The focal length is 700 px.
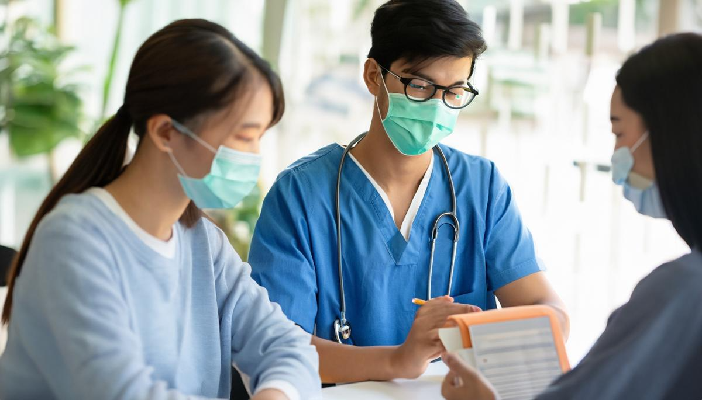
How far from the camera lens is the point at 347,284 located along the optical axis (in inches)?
65.7

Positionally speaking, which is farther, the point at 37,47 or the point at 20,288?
the point at 37,47

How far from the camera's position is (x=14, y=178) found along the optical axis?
377 centimetres

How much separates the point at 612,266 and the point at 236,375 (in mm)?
2433

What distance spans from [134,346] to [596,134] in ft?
8.93

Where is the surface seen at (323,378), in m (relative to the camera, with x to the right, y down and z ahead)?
(-0.06, 0.38, 1.51)

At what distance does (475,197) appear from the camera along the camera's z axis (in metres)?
1.76

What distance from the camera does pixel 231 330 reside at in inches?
53.4

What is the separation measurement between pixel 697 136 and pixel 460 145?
114 inches

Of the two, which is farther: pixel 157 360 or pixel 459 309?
pixel 459 309

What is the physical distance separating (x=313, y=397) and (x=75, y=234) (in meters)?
0.51

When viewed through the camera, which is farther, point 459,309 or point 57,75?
point 57,75

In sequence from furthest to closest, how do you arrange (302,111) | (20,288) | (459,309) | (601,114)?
(302,111) > (601,114) > (459,309) > (20,288)

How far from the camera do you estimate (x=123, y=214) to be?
1.13 metres

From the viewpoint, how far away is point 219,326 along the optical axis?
1.32m

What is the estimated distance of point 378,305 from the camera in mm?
1650

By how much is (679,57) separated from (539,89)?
2.59 m

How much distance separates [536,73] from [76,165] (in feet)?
9.20

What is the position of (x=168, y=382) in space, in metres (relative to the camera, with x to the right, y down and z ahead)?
(-0.31, 0.31, 1.18)

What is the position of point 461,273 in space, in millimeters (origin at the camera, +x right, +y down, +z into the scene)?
(276, 184, 1749)

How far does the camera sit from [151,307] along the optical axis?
1.15 meters

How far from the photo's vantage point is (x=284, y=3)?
12.6 ft

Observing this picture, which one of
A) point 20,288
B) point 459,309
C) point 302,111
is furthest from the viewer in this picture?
point 302,111
